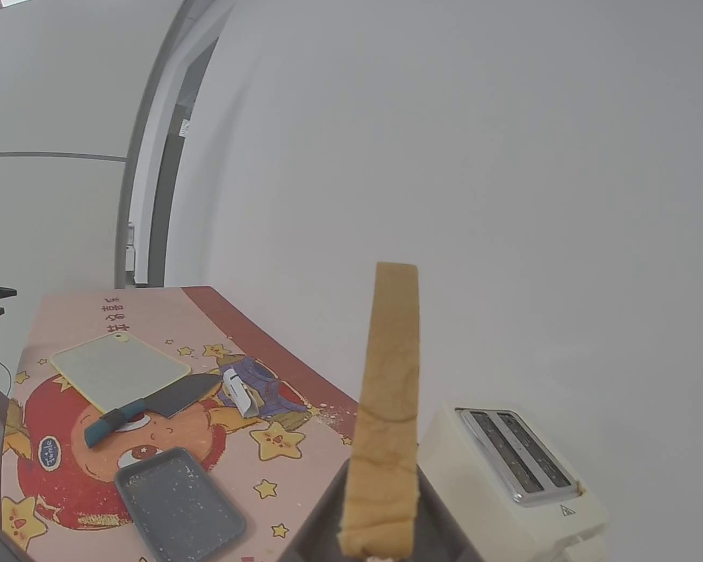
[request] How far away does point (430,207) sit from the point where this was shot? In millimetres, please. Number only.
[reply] 440
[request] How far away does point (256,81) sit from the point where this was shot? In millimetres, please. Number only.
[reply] 902
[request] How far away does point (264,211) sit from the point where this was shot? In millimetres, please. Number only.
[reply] 781
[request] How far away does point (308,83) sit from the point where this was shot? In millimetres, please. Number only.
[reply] 686
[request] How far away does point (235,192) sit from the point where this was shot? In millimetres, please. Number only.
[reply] 920
